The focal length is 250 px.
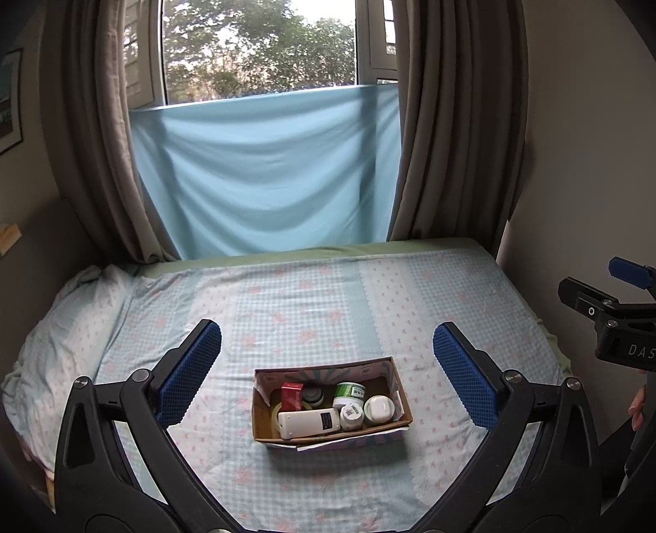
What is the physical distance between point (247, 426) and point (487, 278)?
2.904 ft

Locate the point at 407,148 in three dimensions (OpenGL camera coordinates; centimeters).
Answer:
(28.2, 37.3, -80.5)

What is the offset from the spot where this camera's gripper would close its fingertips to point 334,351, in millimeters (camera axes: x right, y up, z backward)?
(19, -219, -491)

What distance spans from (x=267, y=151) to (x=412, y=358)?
859 millimetres

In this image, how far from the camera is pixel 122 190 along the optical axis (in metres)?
0.704

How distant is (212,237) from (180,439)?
0.836 meters

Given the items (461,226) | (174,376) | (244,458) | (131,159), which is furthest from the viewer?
(461,226)

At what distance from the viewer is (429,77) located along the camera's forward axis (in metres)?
0.624

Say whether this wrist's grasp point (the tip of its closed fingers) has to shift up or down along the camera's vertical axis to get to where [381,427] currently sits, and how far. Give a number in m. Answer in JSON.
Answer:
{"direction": "down", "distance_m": 0.295}

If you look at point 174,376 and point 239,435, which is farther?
point 239,435

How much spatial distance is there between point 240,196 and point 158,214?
1.239 feet

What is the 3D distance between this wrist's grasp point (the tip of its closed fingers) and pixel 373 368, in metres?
0.466

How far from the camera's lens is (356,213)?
43.70 inches

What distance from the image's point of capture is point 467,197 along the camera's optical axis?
0.935 meters

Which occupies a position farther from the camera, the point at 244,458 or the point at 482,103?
the point at 482,103

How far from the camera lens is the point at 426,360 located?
1.869 feet

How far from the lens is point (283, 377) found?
0.504 meters

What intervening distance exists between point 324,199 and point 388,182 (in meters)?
0.279

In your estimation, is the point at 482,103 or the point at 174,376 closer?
the point at 174,376

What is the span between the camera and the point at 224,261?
0.945m

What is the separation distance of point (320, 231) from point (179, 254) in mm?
672

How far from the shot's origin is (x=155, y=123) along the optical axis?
717mm

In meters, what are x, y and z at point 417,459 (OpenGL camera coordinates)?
(0.187, -0.430, -0.370)

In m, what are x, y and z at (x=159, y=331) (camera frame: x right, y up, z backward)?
(-0.553, -0.255, -0.668)

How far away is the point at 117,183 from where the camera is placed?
0.684 metres

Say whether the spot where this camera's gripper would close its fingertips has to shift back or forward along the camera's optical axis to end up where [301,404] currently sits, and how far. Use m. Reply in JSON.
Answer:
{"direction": "forward", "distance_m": 0.344}

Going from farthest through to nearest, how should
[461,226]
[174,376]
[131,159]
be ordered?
1. [461,226]
2. [131,159]
3. [174,376]
